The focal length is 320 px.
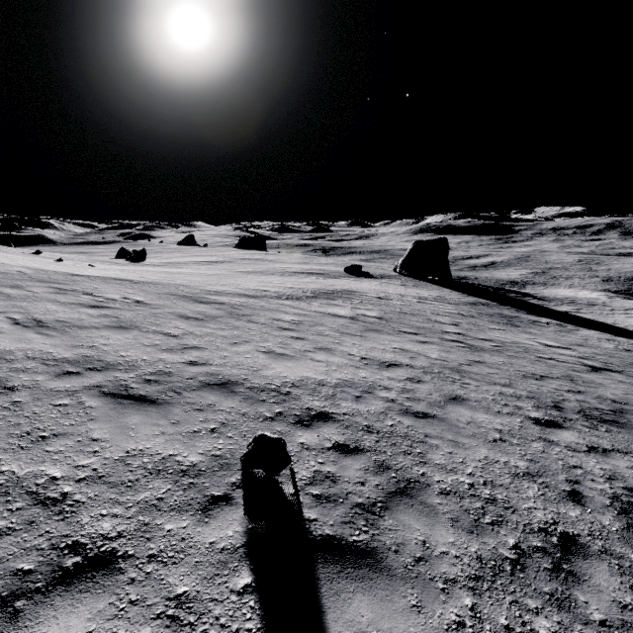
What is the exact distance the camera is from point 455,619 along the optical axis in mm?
3258

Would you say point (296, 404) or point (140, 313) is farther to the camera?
point (140, 313)

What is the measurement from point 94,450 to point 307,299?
15.5m

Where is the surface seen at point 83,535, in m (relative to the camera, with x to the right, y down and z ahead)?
(-2.42, 2.28, 3.29)

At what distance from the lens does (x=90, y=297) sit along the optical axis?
11258mm

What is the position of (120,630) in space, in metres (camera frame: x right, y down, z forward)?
(-1.63, 2.61, 2.63)

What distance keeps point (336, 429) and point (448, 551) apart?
2.57 m

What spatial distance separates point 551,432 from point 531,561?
432cm

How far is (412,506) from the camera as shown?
4.62m

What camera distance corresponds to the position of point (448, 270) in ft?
149

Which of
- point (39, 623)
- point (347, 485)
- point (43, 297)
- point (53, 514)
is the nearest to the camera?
point (39, 623)

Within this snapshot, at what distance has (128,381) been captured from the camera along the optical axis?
246 inches

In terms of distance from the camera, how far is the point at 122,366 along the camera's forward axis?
6.76 m

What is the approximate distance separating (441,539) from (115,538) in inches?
154

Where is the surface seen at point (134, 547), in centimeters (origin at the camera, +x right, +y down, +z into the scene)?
(-190, 240, 329)

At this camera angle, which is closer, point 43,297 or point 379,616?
point 379,616

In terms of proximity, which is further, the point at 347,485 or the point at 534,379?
the point at 534,379

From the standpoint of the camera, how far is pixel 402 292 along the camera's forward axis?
3011cm

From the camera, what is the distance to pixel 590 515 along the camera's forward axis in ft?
16.5

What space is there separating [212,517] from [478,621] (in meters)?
3.07

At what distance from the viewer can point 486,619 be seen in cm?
332

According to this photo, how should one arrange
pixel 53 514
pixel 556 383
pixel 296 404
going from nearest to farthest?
pixel 53 514 < pixel 296 404 < pixel 556 383

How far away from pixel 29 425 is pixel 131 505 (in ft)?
7.24
